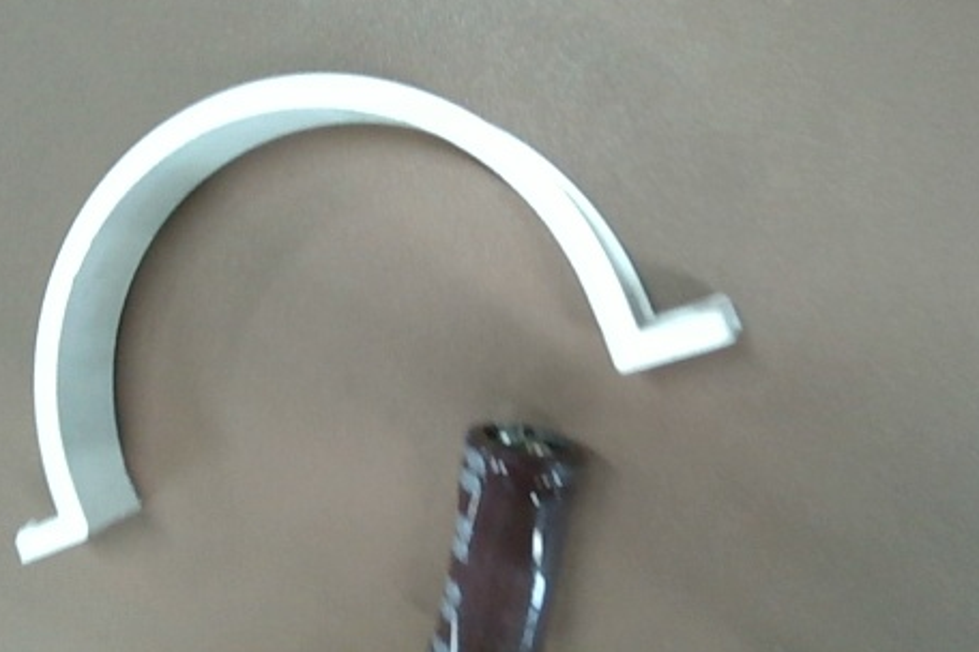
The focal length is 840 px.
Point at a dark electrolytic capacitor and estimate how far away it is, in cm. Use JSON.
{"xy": [505, 554], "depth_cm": 19.5}
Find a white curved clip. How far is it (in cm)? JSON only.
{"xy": [196, 149], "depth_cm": 20.3}
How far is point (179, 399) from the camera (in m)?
0.237
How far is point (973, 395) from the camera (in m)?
0.188
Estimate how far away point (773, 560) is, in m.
0.206
